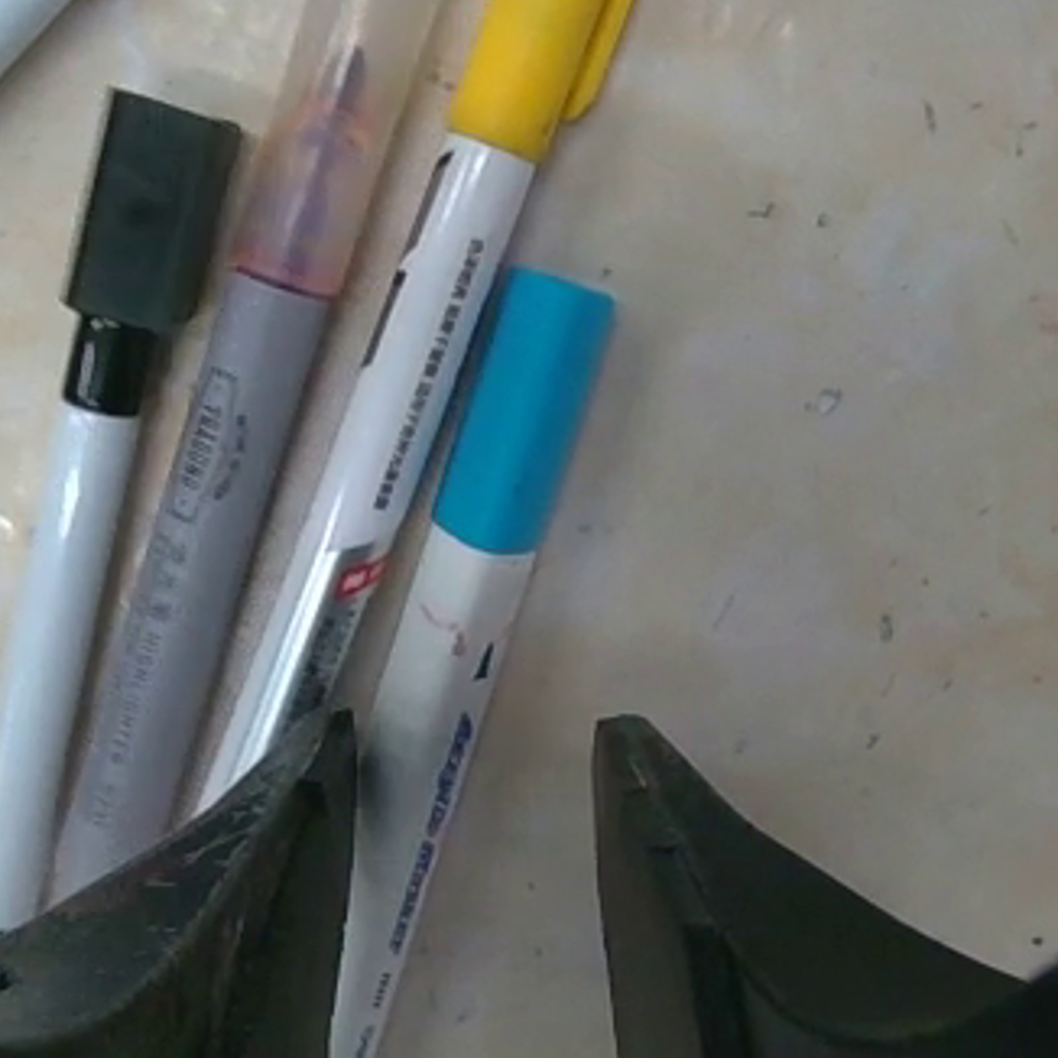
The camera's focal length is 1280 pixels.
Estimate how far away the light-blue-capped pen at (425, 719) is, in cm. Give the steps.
Actual span ≈ 1.3 cm
Opposite edges: (374, 703), (479, 736)
Apparent span = sqrt((479 - 374)^2 + (736 - 703)^2) = 110 px
Distance = focal length * actual span / apparent span = 1280 * 1.3 / 110 = 15.1 cm
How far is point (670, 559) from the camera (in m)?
0.152
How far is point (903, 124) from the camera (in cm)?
13.9
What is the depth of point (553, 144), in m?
0.140
